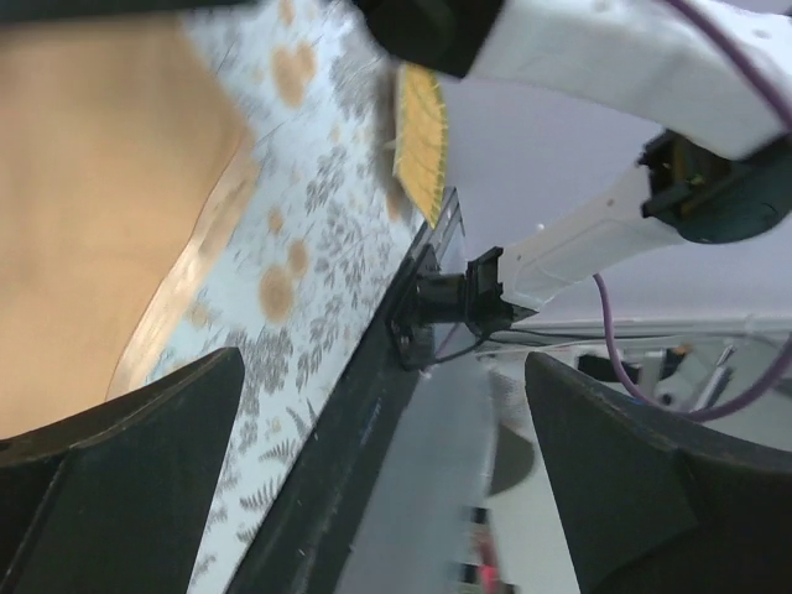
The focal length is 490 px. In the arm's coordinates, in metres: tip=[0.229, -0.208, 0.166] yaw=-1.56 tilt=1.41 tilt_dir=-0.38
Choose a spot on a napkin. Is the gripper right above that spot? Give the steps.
Napkin: pixel (86, 186)
Spot straight below the gripper: (70, 377)
Gap right in the image ≈ -0.012 m (measured parallel to the ground, though from here the point appears right of the landing spot)
Gap up in the image ≈ 0.084 m
Image right, in the arm's axes = (cos(yaw), sin(yaw)) = (cos(-1.56), sin(-1.56)) = (0.011, -1.000)
Image up, in the arm's axes = (-sin(yaw), cos(yaw)) = (1.000, 0.011)
Move = gap right · image right + gap up · image up = -0.012 · (0.011, -1.000) + 0.084 · (1.000, 0.011) = (0.084, 0.013) m
New position = tip + move = (0.229, -0.208) + (0.084, 0.013) = (0.313, -0.195) m
Length of the move = √(0.084² + 0.013²) = 0.085 m
Lined up (within 0.02 m)? 0.085 ≥ 0.02, so no
